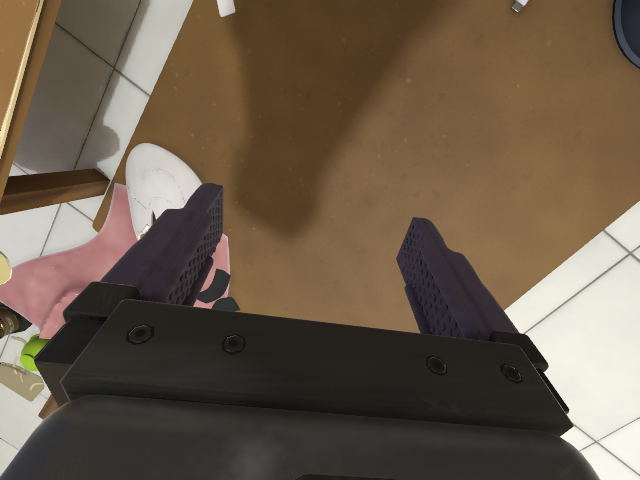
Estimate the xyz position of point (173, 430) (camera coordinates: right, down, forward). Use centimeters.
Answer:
(-2.2, 2.9, 4.4)

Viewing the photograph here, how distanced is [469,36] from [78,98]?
68.9 cm

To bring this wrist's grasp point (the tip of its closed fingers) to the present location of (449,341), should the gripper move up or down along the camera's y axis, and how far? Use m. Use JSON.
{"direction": "down", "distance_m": 0.032}

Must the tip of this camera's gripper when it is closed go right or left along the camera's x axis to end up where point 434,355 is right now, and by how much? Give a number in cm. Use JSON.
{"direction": "right", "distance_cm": 2.7}

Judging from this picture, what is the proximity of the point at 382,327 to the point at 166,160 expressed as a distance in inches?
21.12

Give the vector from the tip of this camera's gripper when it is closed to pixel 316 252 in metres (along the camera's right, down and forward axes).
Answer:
(-0.005, 0.032, 0.427)

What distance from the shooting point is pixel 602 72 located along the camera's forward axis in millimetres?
427

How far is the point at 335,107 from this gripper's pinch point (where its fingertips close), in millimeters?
403

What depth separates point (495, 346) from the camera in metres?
0.07

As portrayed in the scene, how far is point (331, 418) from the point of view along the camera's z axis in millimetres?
51

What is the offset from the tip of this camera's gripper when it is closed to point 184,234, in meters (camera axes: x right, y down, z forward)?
(-0.046, 0.006, -0.051)

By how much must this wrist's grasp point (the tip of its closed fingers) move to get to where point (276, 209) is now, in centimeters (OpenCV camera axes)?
(-8.2, -5.1, 41.1)

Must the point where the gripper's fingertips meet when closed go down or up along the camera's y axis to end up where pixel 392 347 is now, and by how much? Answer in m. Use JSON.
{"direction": "down", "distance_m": 0.032}

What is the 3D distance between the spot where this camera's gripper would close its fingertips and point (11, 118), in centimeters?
32.0

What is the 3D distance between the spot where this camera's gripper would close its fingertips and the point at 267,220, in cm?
43.4

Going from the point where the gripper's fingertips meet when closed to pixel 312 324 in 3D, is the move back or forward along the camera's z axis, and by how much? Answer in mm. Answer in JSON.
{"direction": "back", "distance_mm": 87}

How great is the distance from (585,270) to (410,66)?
46.4cm

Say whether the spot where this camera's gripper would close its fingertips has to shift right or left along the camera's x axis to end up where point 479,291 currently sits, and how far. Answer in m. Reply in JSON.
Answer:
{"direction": "right", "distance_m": 0.059}

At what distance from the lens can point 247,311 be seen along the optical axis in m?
0.65

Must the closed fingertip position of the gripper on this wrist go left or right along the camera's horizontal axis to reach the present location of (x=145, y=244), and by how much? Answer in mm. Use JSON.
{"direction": "left", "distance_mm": 54}
